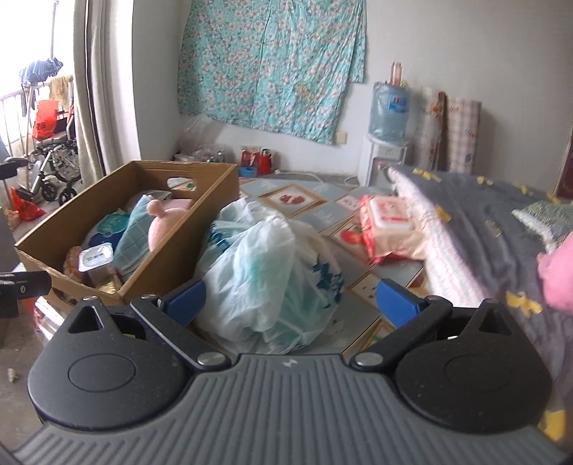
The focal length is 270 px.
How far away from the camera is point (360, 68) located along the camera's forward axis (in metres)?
1.631

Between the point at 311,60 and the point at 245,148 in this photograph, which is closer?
the point at 311,60

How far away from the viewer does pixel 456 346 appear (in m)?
0.055

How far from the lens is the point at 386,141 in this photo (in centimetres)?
166.6

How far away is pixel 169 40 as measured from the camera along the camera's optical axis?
1.502 metres

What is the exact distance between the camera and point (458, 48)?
4.580ft

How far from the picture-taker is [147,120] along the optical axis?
1.520 m

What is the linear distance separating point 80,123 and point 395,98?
208.0 cm

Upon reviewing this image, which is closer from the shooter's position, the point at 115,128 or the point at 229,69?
the point at 115,128

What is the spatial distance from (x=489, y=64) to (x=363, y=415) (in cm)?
238.0

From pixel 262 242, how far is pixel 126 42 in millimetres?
1648

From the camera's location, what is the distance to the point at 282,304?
304 millimetres

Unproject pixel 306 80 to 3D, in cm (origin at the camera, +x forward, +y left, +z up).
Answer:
(172.3, -10.8, 98.0)

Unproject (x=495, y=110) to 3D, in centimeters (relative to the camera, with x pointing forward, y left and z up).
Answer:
(156.2, -164.1, 87.6)

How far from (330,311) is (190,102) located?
1.997m

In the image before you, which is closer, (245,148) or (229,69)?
(229,69)

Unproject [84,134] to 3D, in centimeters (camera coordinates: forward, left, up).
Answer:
(129.6, 133.0, 54.9)

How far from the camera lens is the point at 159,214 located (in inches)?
14.88

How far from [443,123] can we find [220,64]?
5.526 ft

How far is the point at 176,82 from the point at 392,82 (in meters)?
1.579

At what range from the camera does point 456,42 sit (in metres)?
1.376

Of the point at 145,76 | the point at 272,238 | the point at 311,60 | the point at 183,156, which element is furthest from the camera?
the point at 183,156

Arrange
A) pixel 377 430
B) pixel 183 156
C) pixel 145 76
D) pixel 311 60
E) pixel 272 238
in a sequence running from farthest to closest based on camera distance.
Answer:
pixel 183 156
pixel 311 60
pixel 145 76
pixel 272 238
pixel 377 430
